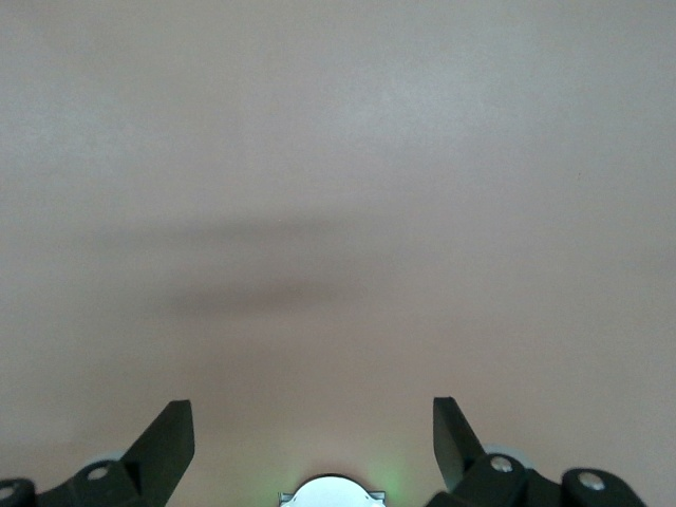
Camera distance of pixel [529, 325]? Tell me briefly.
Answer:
Approximately 62.7 centimetres.
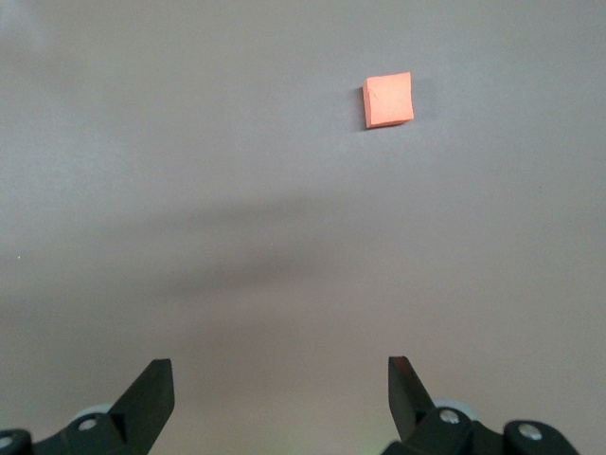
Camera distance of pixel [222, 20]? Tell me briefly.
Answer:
Approximately 54.8 centimetres.
